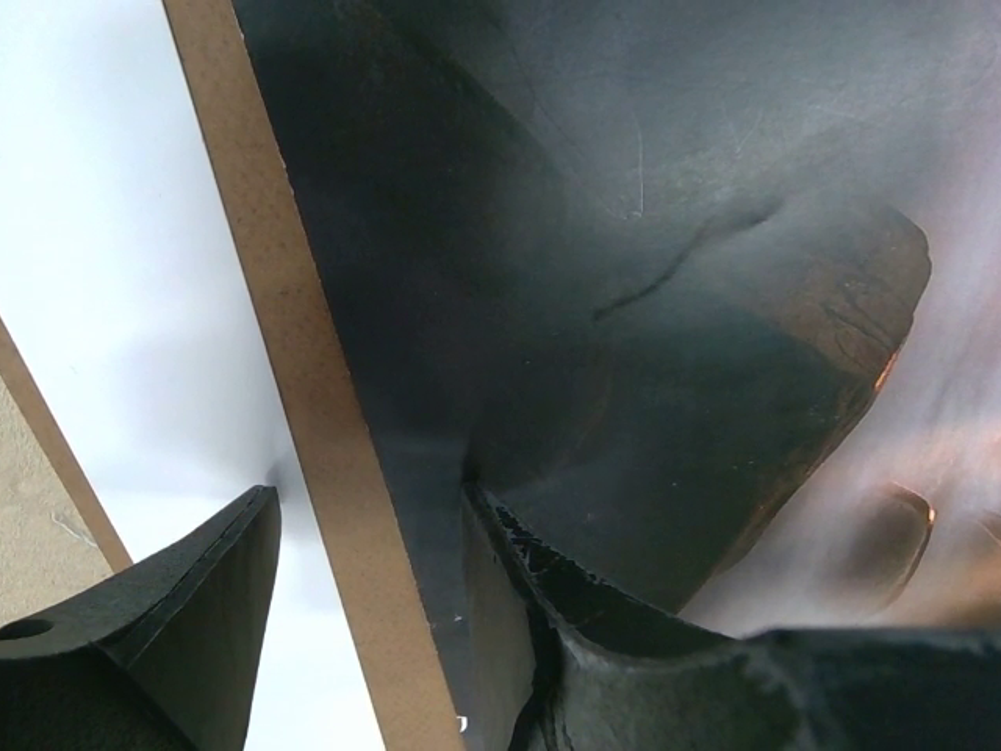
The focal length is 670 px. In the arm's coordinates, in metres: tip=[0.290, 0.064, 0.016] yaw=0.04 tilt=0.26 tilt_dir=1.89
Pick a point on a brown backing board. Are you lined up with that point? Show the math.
Brown backing board: at (329, 429)
Where the gripper would land: (372, 485)
Offset right in the image ≈ -0.009 m
Offset up in the image ≈ 0.015 m
Image right, in the arm's axes = (cos(yaw), sin(yaw)) = (cos(0.04), sin(0.04)) = (0.999, 0.040)
Image up, in the arm's axes = (-sin(yaw), cos(yaw)) = (-0.040, 0.999)
Move = offset right × image right + offset up × image up = -0.009 × (0.999, 0.040) + 0.015 × (-0.040, 0.999) = (-0.010, 0.015) m
Goal = tip + move = (0.290, 0.064) + (-0.010, 0.015) = (0.280, 0.079) m
Distance to move = √((-0.010)² + 0.015²) = 0.018 m
Lined up (within 0.02 m)? 0.018 < 0.02, so yes
